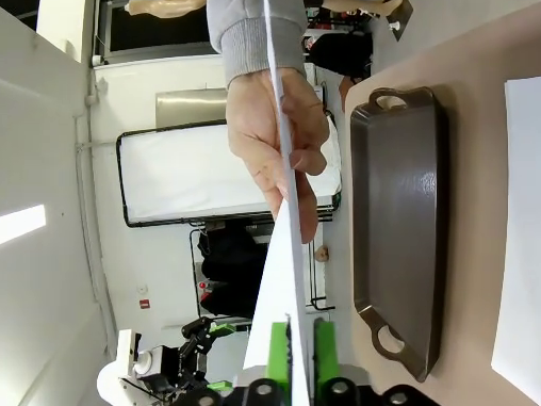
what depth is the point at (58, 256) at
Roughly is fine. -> 125 in.
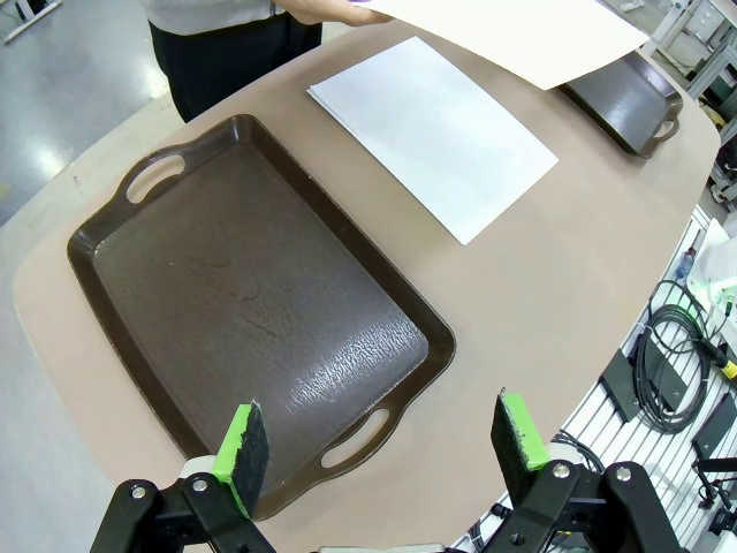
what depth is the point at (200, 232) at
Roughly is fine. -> 18 in.
